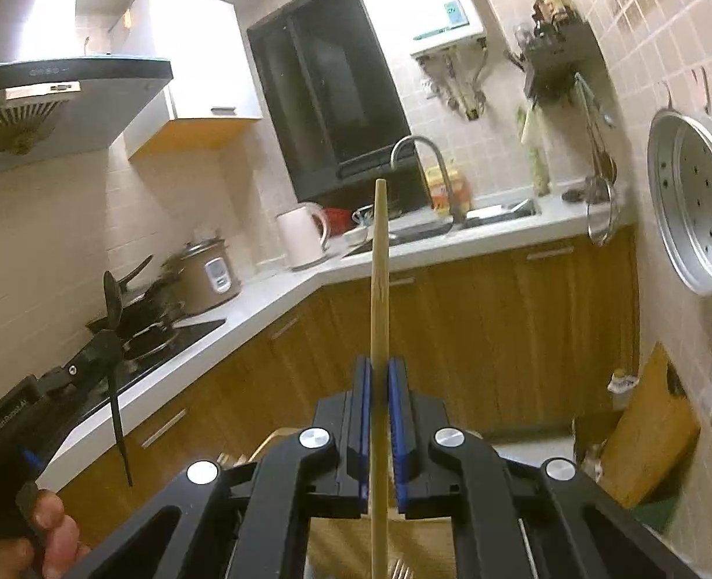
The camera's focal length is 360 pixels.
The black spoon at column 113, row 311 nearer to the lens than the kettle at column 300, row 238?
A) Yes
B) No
A
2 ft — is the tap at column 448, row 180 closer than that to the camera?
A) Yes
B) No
B
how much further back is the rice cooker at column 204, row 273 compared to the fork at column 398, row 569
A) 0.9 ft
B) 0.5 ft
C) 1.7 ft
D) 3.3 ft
D
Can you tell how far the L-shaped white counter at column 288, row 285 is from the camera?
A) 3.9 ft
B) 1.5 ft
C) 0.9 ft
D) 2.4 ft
A
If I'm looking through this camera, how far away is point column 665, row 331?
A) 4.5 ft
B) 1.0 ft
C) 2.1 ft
C
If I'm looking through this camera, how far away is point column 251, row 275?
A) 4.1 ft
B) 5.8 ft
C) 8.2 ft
B
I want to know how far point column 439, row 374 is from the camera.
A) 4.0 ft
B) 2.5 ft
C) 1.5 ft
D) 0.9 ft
A
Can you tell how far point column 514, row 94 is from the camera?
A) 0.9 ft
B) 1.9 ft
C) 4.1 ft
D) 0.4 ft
C
